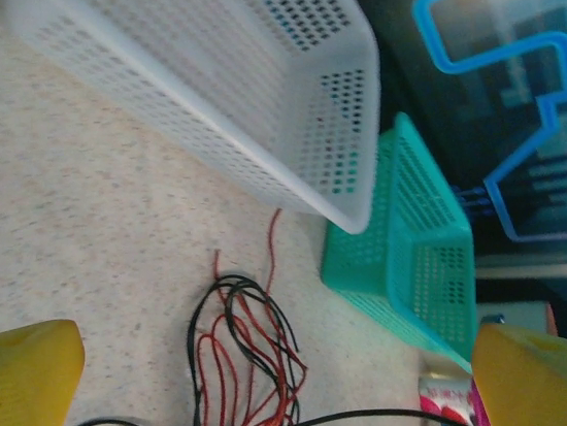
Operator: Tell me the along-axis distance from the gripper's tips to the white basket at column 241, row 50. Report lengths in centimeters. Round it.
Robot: Around 39 centimeters to go.
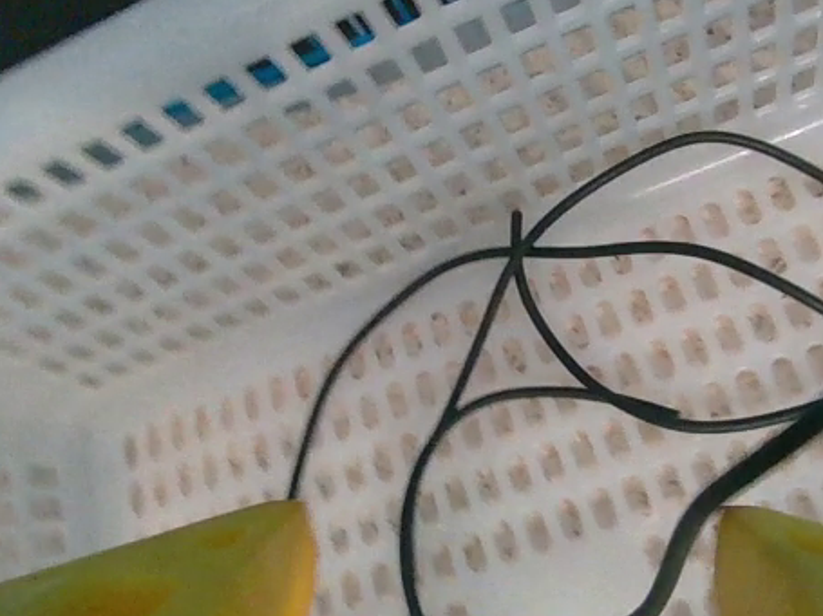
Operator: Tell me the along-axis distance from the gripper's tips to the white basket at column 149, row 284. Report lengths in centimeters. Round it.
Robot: Around 10 centimeters to go.
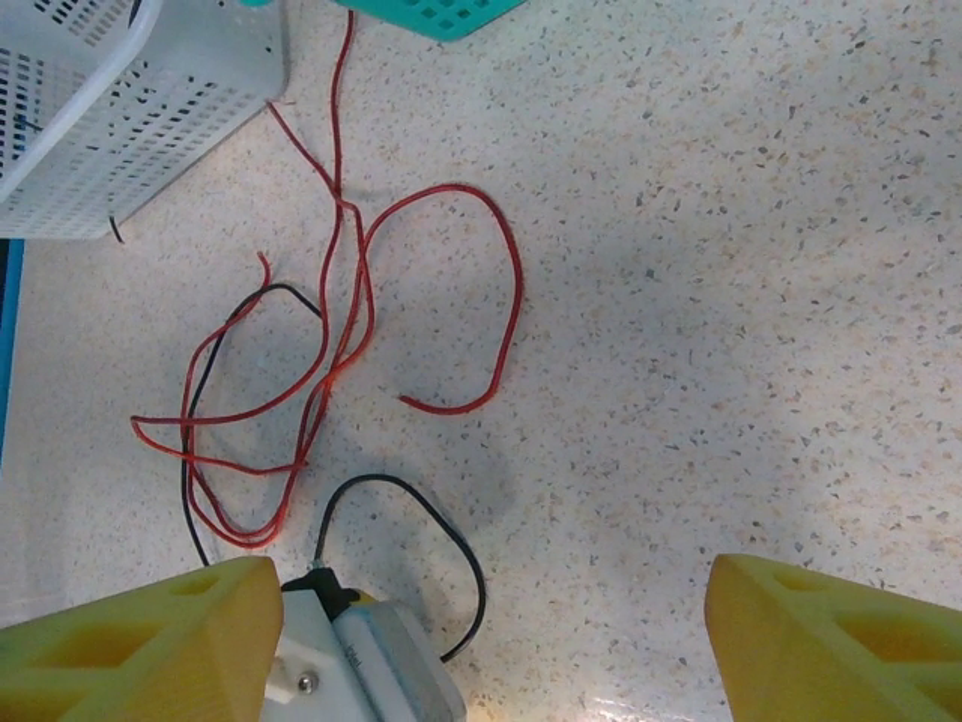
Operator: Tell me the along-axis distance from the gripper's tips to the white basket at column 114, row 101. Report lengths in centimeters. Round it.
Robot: Around 30 centimeters to go.
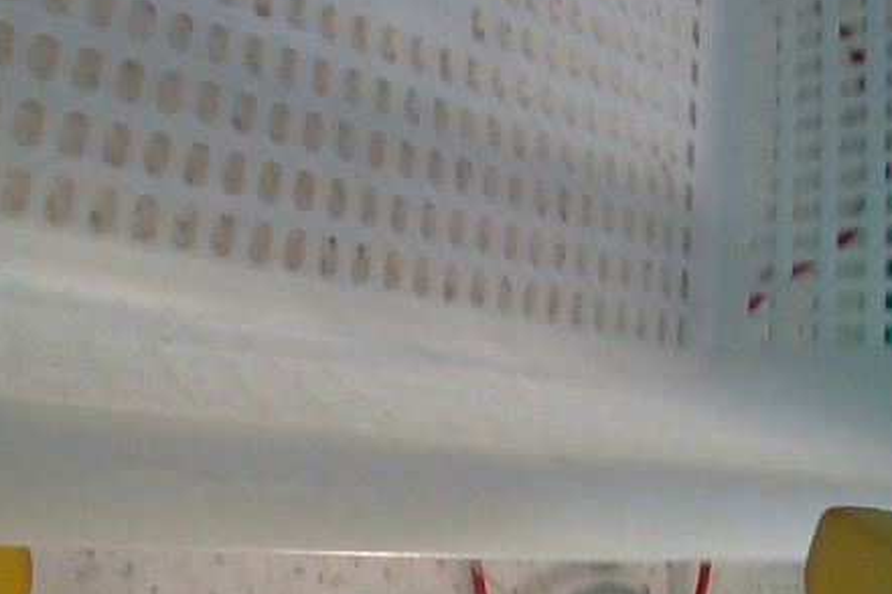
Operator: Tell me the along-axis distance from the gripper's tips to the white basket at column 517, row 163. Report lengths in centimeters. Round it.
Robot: Around 16 centimeters to go.
